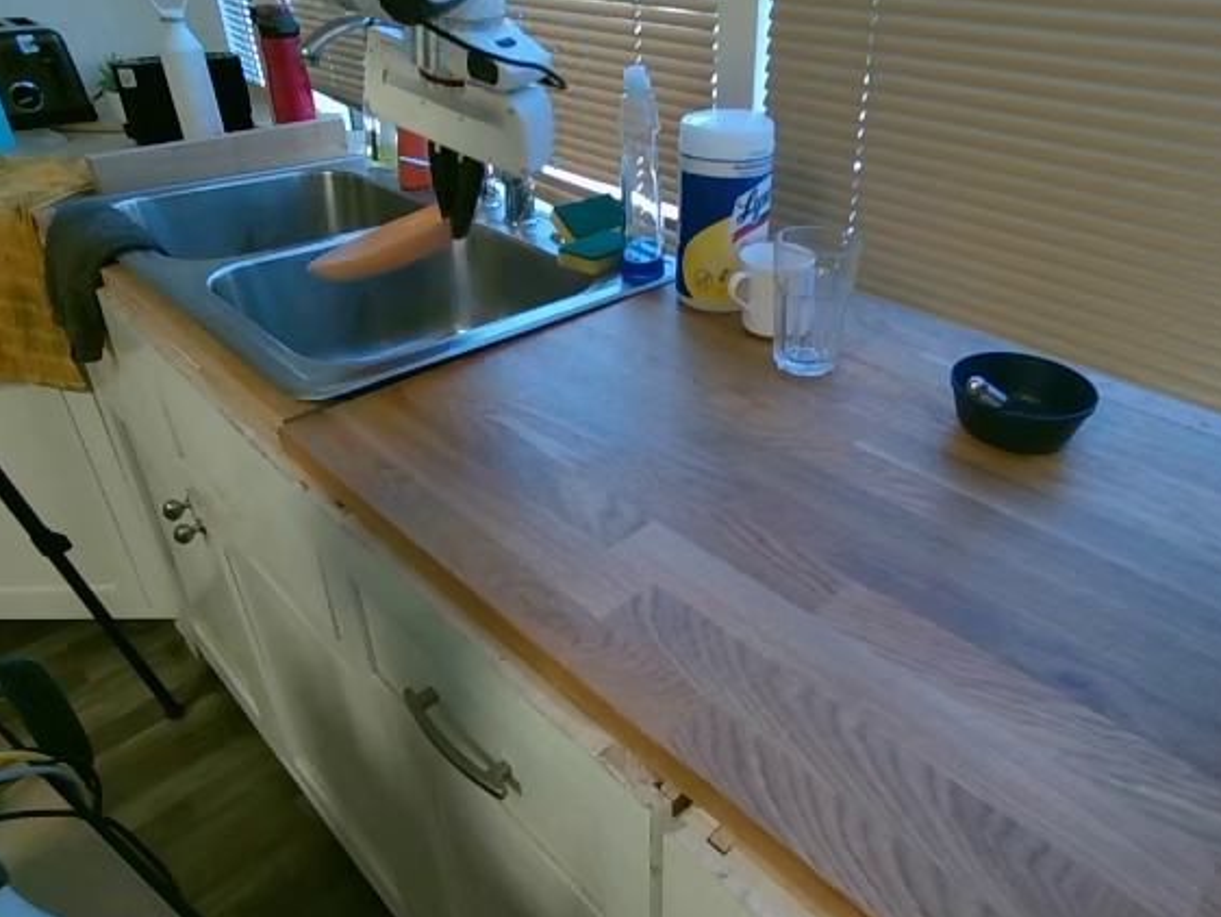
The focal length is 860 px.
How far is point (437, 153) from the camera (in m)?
0.788
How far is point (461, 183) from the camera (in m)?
0.792
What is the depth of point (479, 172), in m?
0.796
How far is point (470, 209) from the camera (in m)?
0.822
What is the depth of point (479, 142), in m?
0.746
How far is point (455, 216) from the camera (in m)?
0.818
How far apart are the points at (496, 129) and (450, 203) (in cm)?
11.1
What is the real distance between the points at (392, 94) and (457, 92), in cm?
7.8
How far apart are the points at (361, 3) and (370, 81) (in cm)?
18.7
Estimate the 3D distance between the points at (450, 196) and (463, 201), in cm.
1.5
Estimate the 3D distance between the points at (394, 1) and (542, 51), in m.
0.147
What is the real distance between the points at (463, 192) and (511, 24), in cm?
15.4
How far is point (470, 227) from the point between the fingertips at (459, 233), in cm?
1.3
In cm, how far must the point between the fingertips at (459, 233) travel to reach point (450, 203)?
3.8
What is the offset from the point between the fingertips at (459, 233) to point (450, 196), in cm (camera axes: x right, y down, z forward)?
0.0, -2.6, -3.6
